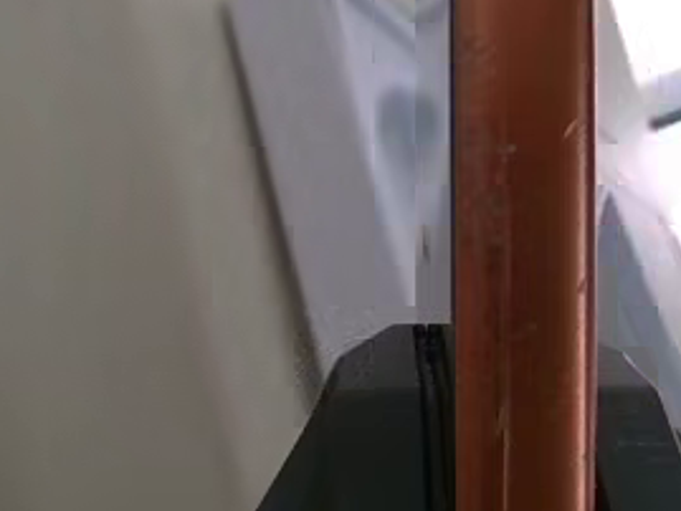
Q: Which one is closer up, the spot at pixel (482,233) or the spot at pixel (302,34)?
A: That would be the spot at pixel (482,233).
Q: depth of the phone at (522,39)
Round it.
A: The camera is 7 cm from the phone at (522,39).
Q: Can you measure the spot at pixel (353,39) to the phone at (522,39)? Round it.
A: Approximately 19 cm.
Q: From the camera, how far is the spot at pixel (267,421)? Round it.
A: Its depth is about 19 cm.
Q: From the viewpoint of this shot, is the spot at pixel (345,304) under 10 cm away?
A: No
Q: Which sits closer to the camera, the spot at pixel (353,39) or the spot at pixel (211,64), in this frame?
A: The spot at pixel (211,64) is the nearer one.
